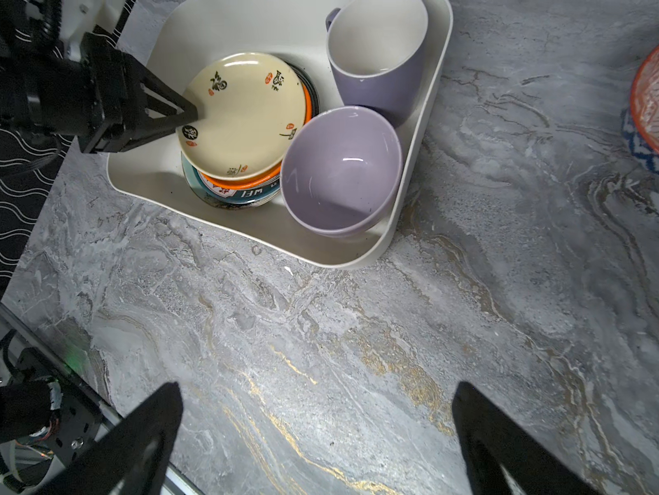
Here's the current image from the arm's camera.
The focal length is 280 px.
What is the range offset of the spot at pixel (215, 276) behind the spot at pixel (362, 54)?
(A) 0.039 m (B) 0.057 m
(B) 0.057 m
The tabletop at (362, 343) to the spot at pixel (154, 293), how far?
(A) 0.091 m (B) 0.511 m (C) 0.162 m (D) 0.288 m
(D) 0.288 m
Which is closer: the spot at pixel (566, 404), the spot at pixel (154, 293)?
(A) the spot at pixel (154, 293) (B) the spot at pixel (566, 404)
(B) the spot at pixel (566, 404)
